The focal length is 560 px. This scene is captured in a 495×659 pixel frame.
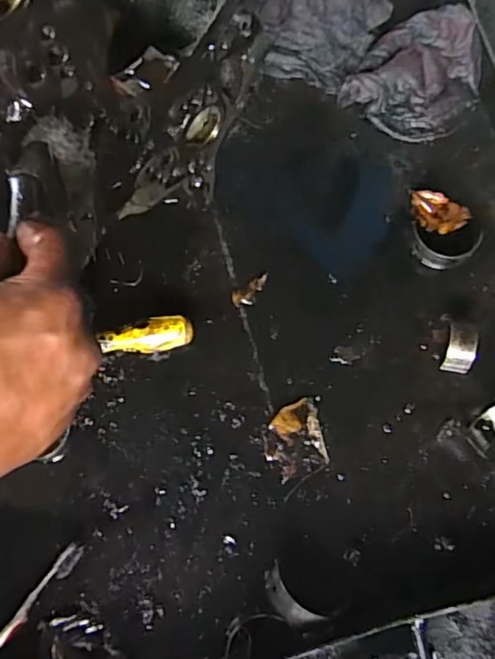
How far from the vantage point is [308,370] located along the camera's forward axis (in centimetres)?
53.7

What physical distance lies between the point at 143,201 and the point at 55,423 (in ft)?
0.90

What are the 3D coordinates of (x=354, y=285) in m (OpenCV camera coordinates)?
(0.108, -0.044, 0.565)

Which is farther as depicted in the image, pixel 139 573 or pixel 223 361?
pixel 223 361

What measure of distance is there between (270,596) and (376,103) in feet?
1.68

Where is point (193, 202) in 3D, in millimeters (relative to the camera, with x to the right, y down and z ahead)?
(-52, -123, 546)

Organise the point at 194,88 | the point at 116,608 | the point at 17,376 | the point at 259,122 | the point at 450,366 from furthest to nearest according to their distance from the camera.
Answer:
the point at 259,122 > the point at 450,366 > the point at 116,608 > the point at 194,88 > the point at 17,376

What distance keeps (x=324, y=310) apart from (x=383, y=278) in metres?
0.07

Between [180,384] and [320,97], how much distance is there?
35.7cm

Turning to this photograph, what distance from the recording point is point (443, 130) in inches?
24.27

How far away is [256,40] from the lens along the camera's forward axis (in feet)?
1.45

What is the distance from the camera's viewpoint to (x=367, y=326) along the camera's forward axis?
55.0cm

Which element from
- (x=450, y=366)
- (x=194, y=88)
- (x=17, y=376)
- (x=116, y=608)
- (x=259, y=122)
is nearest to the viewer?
(x=17, y=376)

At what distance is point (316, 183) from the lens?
0.60 meters

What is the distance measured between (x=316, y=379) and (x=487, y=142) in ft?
1.07

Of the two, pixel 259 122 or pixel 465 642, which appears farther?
pixel 259 122

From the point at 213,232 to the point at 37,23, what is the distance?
30.4 centimetres

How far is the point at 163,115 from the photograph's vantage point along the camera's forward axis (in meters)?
0.42

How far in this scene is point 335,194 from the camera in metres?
0.59

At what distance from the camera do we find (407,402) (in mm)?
527

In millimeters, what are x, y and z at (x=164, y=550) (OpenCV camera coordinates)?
(-74, 195, 490)

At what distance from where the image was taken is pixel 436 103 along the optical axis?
617mm

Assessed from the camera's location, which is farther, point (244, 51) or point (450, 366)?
point (450, 366)
